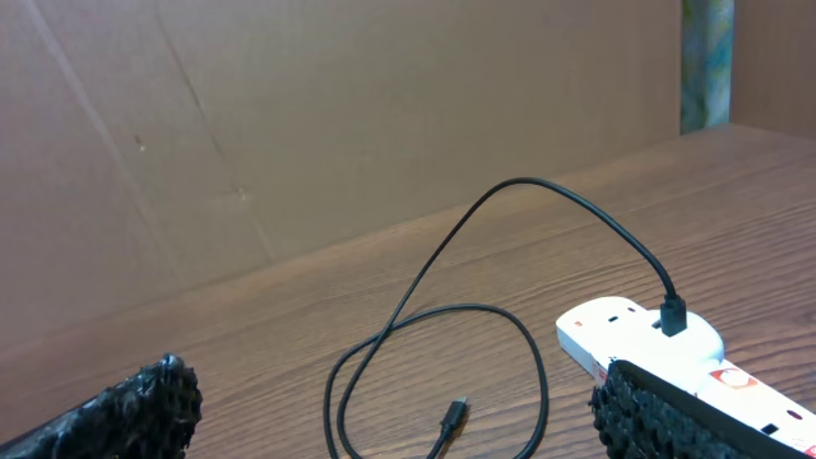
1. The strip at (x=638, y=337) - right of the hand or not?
yes
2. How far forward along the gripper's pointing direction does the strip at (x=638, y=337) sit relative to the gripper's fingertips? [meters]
about 0.133 m
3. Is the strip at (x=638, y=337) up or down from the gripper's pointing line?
down
